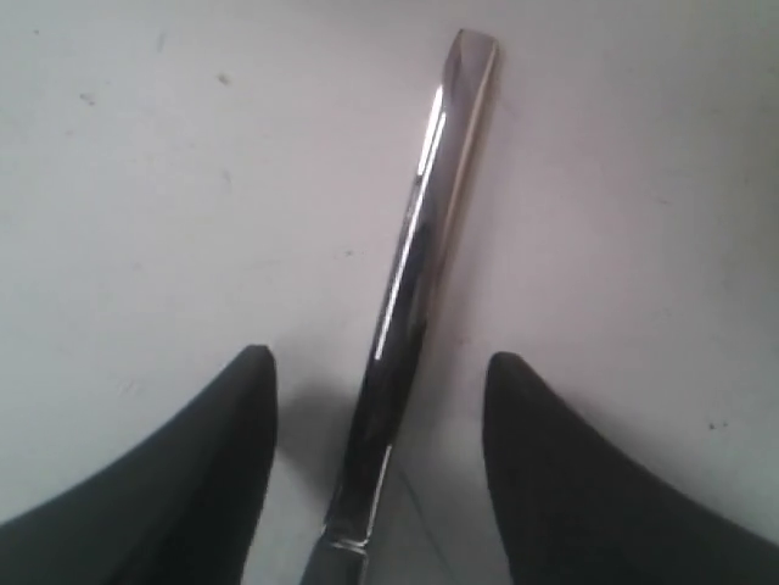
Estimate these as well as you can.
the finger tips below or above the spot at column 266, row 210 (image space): Below.
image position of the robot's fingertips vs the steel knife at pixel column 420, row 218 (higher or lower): Lower.
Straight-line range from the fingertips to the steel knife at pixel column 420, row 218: 4.6 centimetres.
